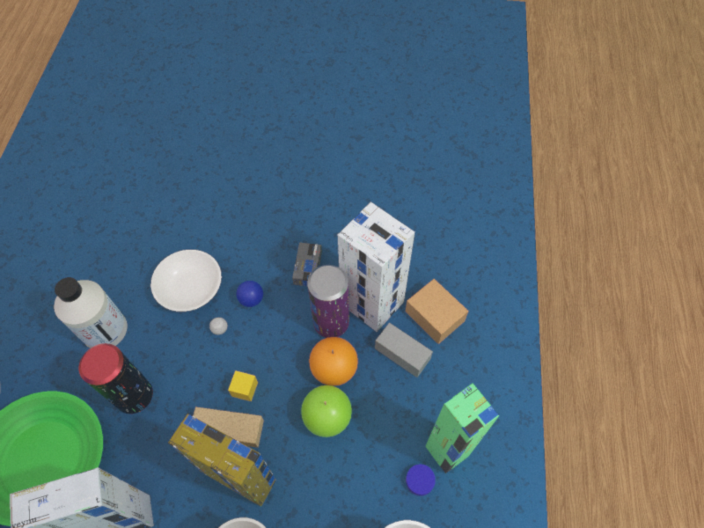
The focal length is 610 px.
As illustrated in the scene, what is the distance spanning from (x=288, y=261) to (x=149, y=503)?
392 millimetres

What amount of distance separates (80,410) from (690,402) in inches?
52.85

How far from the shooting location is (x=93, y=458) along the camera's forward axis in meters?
0.795

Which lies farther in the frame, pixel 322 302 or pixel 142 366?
pixel 142 366

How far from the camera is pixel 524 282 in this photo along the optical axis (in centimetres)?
93.9

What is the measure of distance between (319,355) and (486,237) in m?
0.346

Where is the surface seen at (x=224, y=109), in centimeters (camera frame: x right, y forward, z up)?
(-23.3, 111.6, 28.2)

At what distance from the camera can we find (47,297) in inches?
36.63

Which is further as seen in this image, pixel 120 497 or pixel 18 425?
pixel 18 425

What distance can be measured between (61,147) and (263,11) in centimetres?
48.5

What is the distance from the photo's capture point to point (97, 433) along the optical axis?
809mm

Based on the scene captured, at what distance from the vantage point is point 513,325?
2.966 ft

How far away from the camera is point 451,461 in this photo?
2.430 ft

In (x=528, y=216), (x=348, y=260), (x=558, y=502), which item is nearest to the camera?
(x=348, y=260)

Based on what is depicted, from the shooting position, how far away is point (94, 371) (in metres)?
0.732

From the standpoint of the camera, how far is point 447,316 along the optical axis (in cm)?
87.0

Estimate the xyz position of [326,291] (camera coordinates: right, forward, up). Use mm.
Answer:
(-32, 783, -36)
